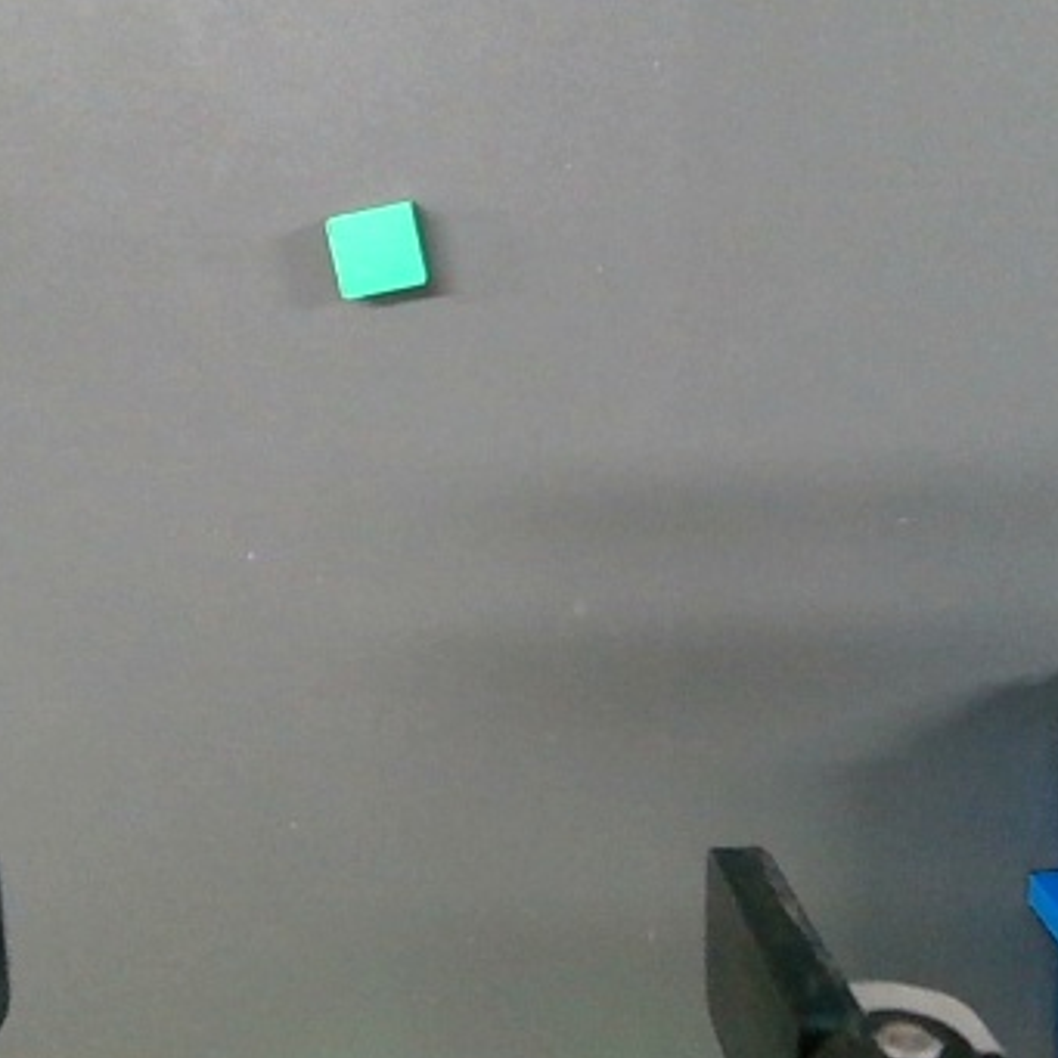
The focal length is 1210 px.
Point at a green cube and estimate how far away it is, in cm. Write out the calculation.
Position in the image: (373, 243)
Edges: (332, 261), (420, 243)
Size in pixels = √((420 − 332)² + (261 − 243)²) = 90 px
Real size ≈ 3.8 cm
Distance = focal length × real size / size in pixels = 1210 × 3.8 / 90 = 51.1 cm
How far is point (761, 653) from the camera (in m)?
0.58
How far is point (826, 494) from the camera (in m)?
0.56
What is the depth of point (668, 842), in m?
0.60
